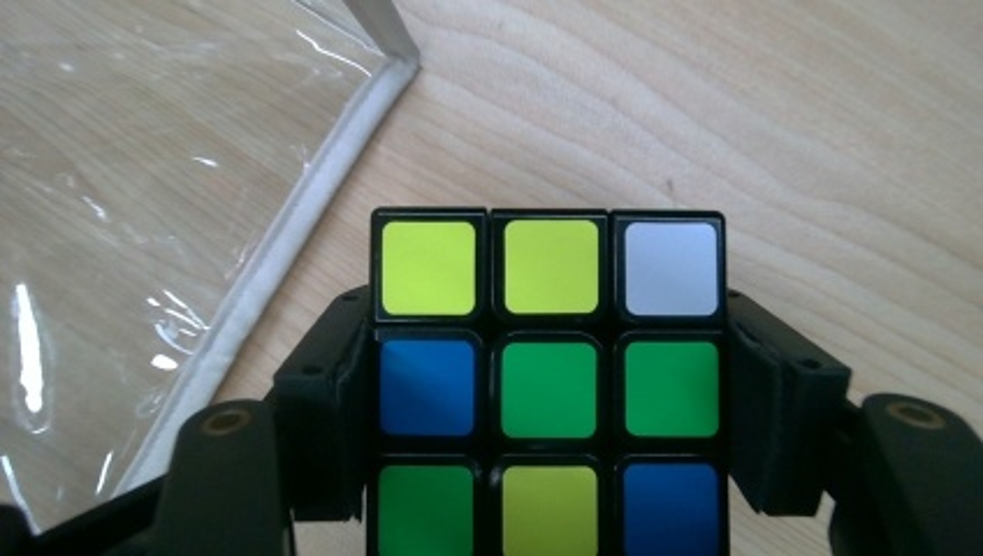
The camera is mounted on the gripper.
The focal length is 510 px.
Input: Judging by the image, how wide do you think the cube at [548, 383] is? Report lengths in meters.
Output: 0.015
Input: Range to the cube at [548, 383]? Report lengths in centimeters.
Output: 8.0
